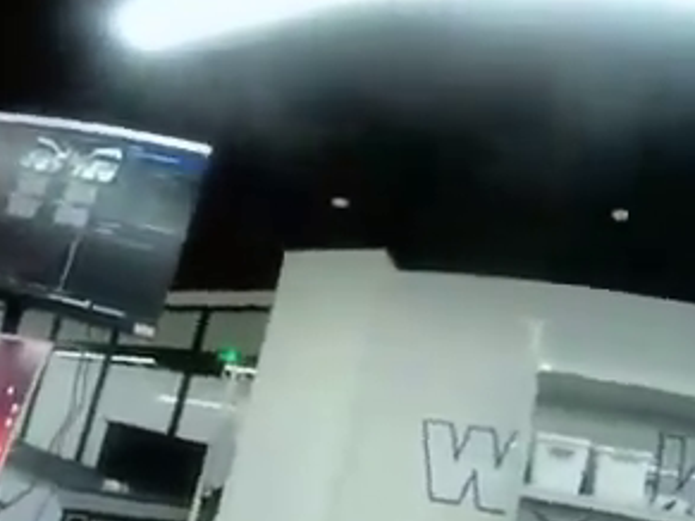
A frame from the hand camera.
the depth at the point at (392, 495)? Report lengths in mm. 2601 millimeters
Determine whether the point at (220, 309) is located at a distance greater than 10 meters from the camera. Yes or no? No
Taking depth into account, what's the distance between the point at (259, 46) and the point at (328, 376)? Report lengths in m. 1.836 meters
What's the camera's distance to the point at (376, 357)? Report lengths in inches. 119.7 inches
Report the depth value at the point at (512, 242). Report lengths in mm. 2836 millimeters
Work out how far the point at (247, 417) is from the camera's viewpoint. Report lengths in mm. 2871 millimeters
